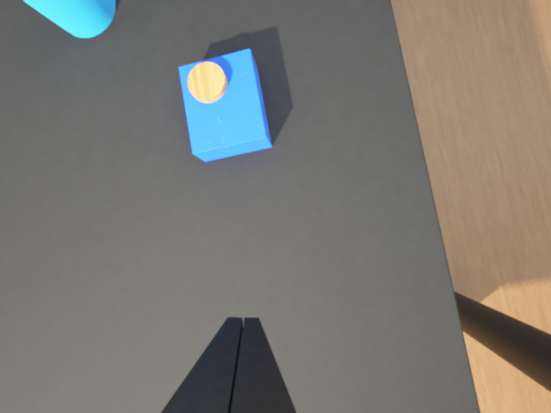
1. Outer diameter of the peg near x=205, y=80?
3.7 cm.
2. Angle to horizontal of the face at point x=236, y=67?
0°.
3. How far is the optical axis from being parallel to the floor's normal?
9°.
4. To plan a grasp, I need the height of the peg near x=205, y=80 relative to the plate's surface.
0.8 cm.
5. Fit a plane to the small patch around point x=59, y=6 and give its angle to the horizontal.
88°.
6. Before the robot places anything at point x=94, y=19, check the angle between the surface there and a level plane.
85°.
